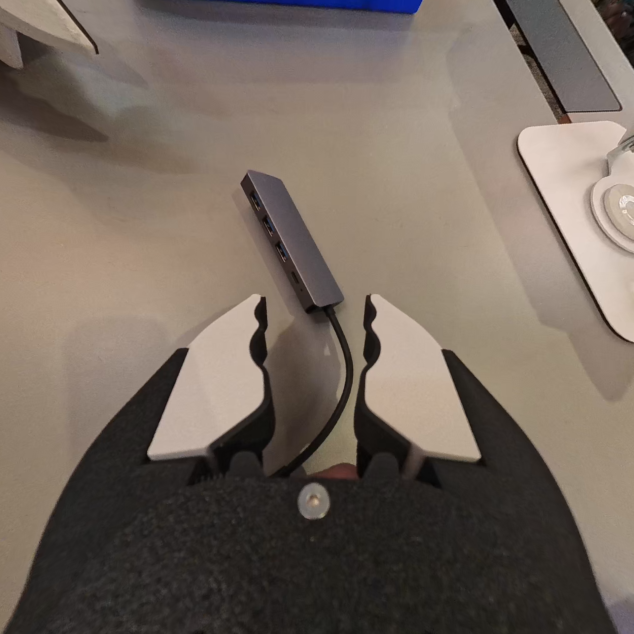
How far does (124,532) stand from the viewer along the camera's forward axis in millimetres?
46

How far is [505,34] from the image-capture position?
308 millimetres

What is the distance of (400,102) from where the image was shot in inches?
9.76

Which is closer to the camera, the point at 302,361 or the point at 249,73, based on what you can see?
the point at 302,361

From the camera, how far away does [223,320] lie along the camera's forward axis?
104 mm

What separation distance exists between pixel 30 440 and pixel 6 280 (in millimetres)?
90

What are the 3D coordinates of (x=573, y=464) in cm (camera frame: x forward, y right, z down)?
(19.0, 18.3, 10.5)

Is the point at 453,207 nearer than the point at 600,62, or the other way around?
the point at 453,207

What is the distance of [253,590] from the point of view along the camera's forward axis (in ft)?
0.129

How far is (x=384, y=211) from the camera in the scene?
0.702 ft

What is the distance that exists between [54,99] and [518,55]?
452 mm

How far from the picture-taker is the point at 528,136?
0.868 feet

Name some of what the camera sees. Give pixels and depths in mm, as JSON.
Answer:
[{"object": "smooth grey table", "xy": [137, 240], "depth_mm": 171}]

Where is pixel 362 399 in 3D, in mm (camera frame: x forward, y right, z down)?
(74, 12, 23)

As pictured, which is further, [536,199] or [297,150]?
[536,199]

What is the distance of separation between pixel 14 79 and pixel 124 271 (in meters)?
0.160

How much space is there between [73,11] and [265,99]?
155mm

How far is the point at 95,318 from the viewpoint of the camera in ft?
0.509
